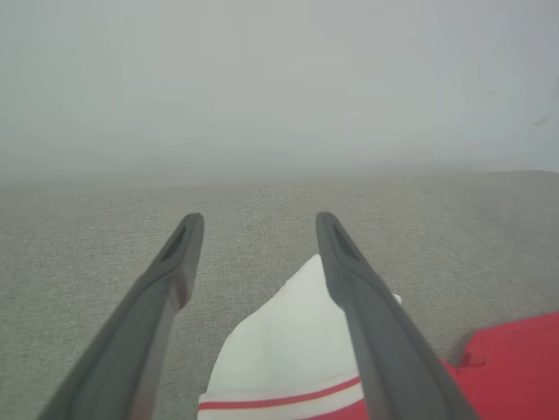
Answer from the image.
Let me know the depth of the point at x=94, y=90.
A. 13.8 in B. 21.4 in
A
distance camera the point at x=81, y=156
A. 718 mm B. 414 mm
B
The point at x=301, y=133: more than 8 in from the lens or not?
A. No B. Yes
B
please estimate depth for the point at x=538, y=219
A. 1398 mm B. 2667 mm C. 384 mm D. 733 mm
C
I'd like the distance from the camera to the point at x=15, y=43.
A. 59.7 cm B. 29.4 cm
B
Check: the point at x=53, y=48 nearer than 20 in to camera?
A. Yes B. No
A
